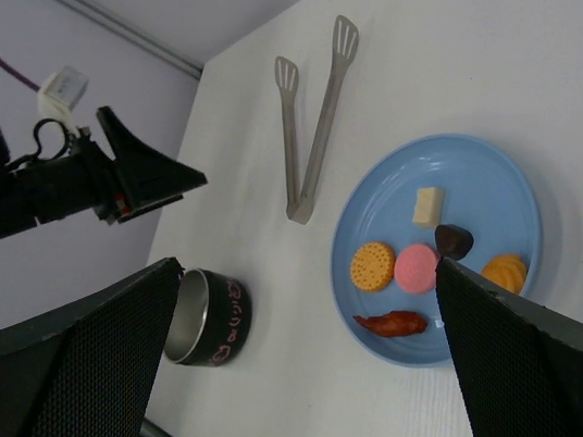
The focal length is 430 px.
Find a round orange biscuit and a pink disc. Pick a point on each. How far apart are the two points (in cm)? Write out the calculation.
Round orange biscuit: pixel (372, 265), depth: about 39.8 cm
Pink disc: pixel (416, 263), depth: about 36.9 cm
Offset across the image: about 3.4 cm
Depth offset = 39.8 - 36.9 = 2.9 cm
Total distance = sqrt(offset across the image^2 + depth offset^2) = sqrt(3.4^2 + 2.9^2) = 4.5 cm
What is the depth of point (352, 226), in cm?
43.4
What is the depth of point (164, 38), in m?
0.936
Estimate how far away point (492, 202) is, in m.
0.340
